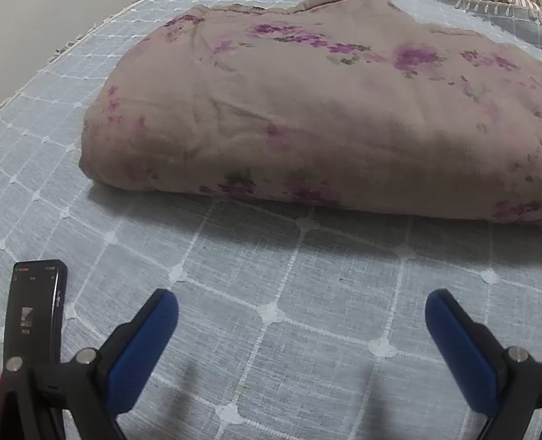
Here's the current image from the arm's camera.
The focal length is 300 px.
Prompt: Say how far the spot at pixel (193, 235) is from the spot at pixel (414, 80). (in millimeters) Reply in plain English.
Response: The Euclidean distance from the spot at pixel (193, 235) to the spot at pixel (414, 80) measures 187 mm.

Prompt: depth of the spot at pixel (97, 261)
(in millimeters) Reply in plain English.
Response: The spot at pixel (97, 261) is at a depth of 206 mm.

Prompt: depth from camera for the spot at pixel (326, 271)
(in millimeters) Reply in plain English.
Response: The spot at pixel (326, 271) appears at a camera distance of 187 mm.

